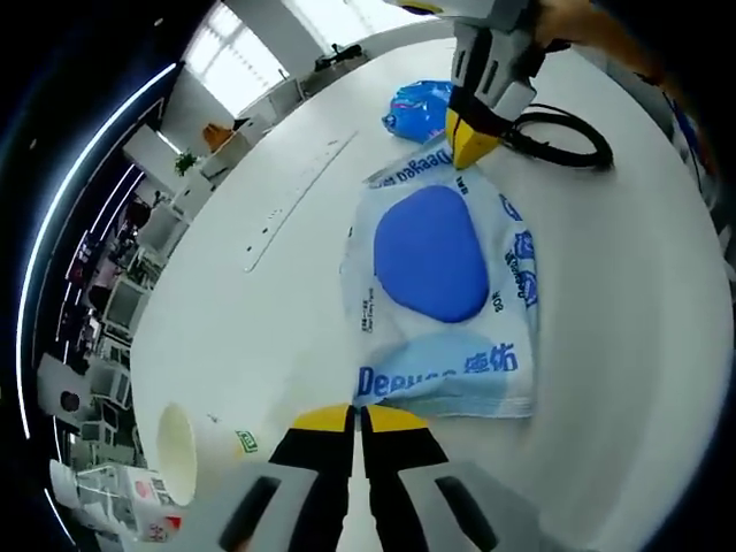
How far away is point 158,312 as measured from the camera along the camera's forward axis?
471 mm

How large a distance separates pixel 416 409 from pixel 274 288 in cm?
19.0

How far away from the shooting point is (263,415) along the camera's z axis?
18.0cm

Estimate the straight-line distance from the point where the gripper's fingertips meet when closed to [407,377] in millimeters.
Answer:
27

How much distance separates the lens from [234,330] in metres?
0.25

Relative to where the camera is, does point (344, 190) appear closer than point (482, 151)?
No

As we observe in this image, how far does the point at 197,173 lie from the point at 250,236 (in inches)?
106.88

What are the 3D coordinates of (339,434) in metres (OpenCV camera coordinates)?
(-0.009, 0.054, 0.081)

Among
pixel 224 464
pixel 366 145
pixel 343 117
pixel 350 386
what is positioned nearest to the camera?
pixel 224 464

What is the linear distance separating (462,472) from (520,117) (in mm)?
341

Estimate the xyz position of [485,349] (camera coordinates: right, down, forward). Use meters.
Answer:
(0.065, 0.031, 0.117)

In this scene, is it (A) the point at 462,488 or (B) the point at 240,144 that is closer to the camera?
(A) the point at 462,488

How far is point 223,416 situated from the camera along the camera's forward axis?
0.20 meters

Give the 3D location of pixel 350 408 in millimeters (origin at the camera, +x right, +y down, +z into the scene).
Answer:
(-6, 53, 101)

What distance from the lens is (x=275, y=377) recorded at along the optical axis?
0.632 feet

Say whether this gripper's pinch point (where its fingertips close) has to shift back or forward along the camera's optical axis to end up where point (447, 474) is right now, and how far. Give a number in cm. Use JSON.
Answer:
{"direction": "back", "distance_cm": 7.2}

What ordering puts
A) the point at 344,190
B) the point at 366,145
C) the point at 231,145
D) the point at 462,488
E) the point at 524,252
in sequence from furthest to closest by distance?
1. the point at 231,145
2. the point at 366,145
3. the point at 344,190
4. the point at 524,252
5. the point at 462,488

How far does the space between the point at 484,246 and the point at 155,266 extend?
2.52m

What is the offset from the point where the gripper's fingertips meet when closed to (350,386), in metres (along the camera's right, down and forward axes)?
(-0.007, 0.016, 0.036)

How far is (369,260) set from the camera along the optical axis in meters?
0.19

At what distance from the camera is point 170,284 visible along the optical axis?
1.606 feet

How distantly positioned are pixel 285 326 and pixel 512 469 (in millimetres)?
210

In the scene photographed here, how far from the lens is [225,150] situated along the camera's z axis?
2245 mm

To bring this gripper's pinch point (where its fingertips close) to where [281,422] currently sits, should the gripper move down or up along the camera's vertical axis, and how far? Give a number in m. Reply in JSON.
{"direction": "down", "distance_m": 0.056}

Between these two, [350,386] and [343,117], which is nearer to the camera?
[350,386]

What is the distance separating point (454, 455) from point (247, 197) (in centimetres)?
52.9

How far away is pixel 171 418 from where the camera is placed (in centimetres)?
11.3
